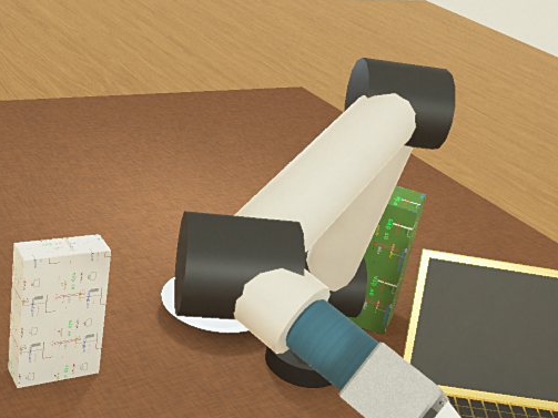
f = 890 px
Q1. Where along the depth axis is the laptop @ (526, 375), counting from the camera?
(A) 116.8 cm
(B) 59.5 cm
A1. A

Q2. Of the box @ (389, 258) and the surface at (209, 215), which lies nearer to the camera?
(A) the surface at (209, 215)
(B) the box @ (389, 258)
A2. A

Q3. Could you estimate how far the surface at (332, 292) is from the camera?
(A) 228.6 cm
(B) 476.9 cm
(C) 109.5 cm
A3. C

Q4. Distance of the surface at (11, 411) from the lens?
(A) 58.7 cm
(B) 34.0 cm
(C) 19.7 cm
(D) 101.1 cm
A4. D

Q5. Is the separation between the surface at (84, 274) and the camera under 50 cm?
(A) Yes
(B) No
A5. B

Q6. Where along the depth axis is the surface at (476, 363), counting from the camera?
(A) 116.3 cm
(B) 246.9 cm
A6. A

Q7. Next, the distance between the laptop @ (526, 375) and the box @ (389, 258).
(A) 24.2 cm
(B) 91.8 cm
(C) 47.1 cm
(D) 12.4 cm
A7. A

